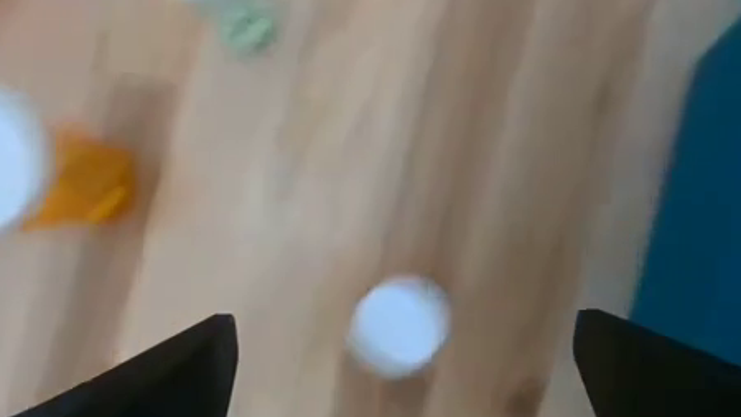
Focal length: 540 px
How far must I push the gripper forward so the fingertips line up with the larger capped orange vial at (4,172) in centimetres? Return JSON. Answer: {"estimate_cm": 5.4}
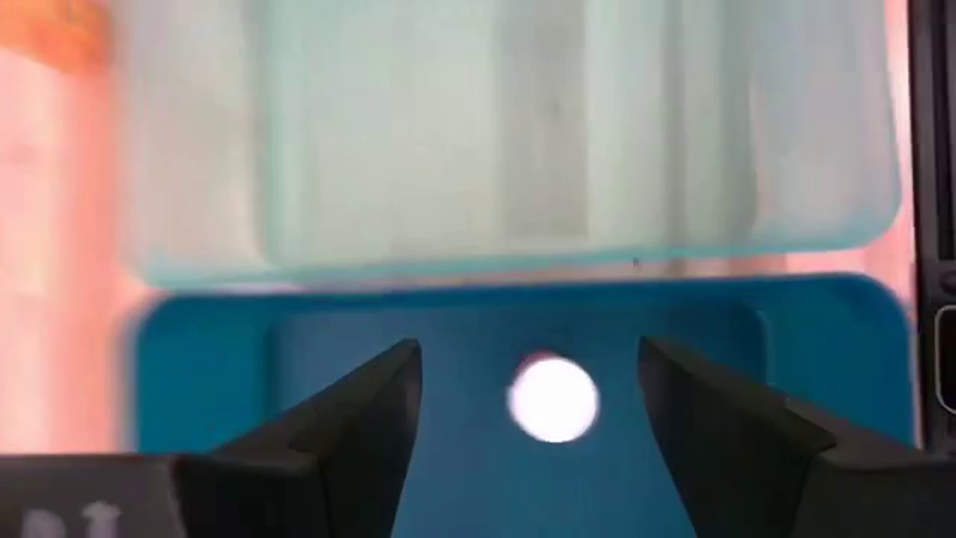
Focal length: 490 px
How far must I push the gripper forward so the fingertips line up with the white-capped medicine bottle in centimetres? Return JSON. Answer: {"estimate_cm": 3.6}
